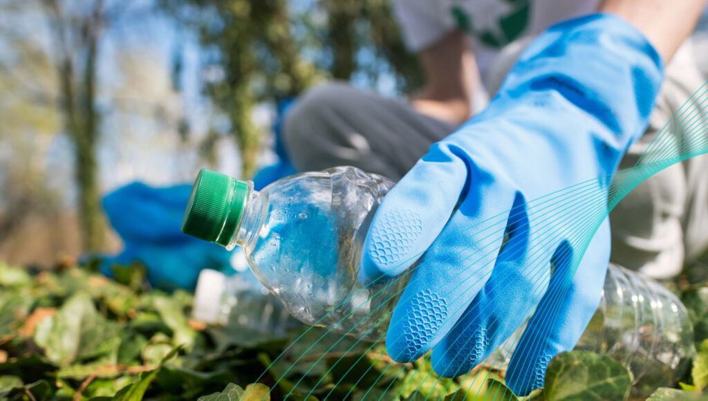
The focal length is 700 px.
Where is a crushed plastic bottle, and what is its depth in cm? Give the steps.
Location: (328, 266)
Opposite edges: (189, 209), (692, 348)
Apparent size = sqrt((692 - 189)^2 + (348 - 209)^2) = 522 px
Actual size: about 22.3 cm
Distance from the camera = focal length * actual size / apparent size = 700 * 22.3 / 522 = 29.9 cm
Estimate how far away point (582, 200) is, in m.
0.288
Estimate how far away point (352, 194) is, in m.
0.306
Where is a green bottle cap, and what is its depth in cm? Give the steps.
Location: (214, 207)
Opposite edges: (202, 238), (227, 175)
Apparent size = sqrt((227 - 202)^2 + (238 - 175)^2) = 68 px
Actual size: about 2.6 cm
Distance from the camera = focal length * actual size / apparent size = 700 * 2.6 / 68 = 26.8 cm
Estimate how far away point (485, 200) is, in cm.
27.6
